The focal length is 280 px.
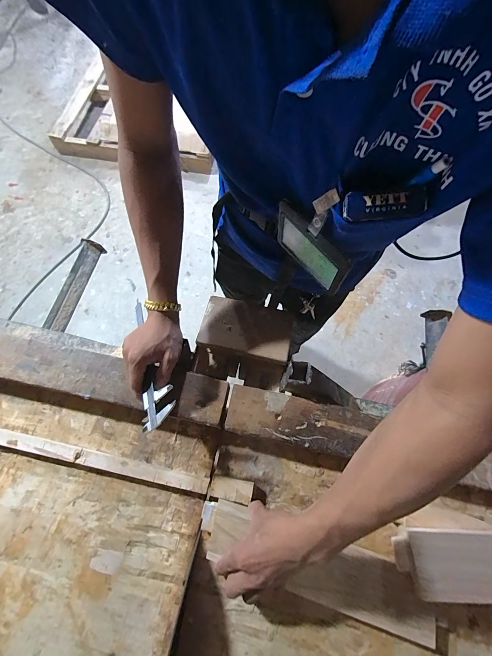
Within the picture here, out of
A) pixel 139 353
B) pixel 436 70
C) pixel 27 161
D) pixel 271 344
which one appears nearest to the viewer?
pixel 436 70

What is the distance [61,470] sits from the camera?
436mm

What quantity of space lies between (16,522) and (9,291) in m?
1.320

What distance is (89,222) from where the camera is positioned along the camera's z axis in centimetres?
150.1

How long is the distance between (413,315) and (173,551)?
1.345 meters

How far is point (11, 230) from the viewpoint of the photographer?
1478mm

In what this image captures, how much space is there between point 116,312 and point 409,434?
134.4 cm

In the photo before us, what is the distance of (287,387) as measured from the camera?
45.0 cm

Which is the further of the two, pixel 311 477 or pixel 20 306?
pixel 20 306

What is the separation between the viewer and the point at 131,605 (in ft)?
1.255

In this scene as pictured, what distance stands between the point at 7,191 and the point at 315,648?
218.6 centimetres

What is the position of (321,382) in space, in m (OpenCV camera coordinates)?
(0.115, 0.083, 0.432)

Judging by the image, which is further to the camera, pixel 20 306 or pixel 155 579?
pixel 20 306

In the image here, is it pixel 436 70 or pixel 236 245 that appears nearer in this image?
pixel 436 70

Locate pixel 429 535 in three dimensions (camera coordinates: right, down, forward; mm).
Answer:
(248, 281, 385)

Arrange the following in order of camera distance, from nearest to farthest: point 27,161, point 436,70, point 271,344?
1. point 436,70
2. point 271,344
3. point 27,161

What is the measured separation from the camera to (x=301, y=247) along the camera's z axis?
1.071 feet

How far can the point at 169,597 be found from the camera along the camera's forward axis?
0.385m

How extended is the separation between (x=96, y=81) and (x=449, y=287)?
236.5cm

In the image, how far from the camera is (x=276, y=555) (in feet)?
1.045

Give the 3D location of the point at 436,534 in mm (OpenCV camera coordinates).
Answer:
(259, 281, 387)

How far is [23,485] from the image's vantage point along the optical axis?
16.87 inches

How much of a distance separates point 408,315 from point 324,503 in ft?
4.179
